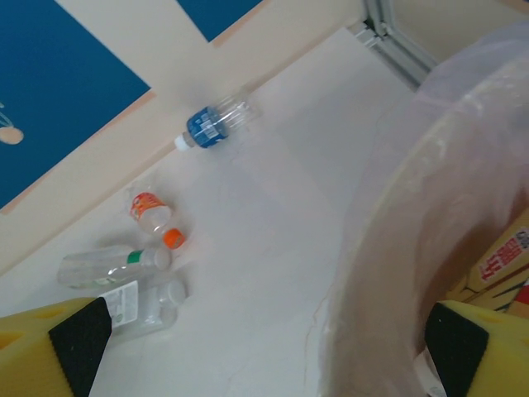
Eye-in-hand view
Input: If y grows downward from the top of the photo, does the blue-labelled bottle located at x=217, y=120 have a smaller y than the orange cap located at x=173, y=239?
[A] no
[B] yes
Output: [B] yes
Input: Would a person facing the camera need to reach to their left to get the orange cap located at x=173, y=239?
[A] no
[B] yes
Output: [A] no
Input: If this photo were rotated 180 degrees, would the orange cap located at x=173, y=239 end up right of centre?
[A] no
[B] yes
Output: [B] yes
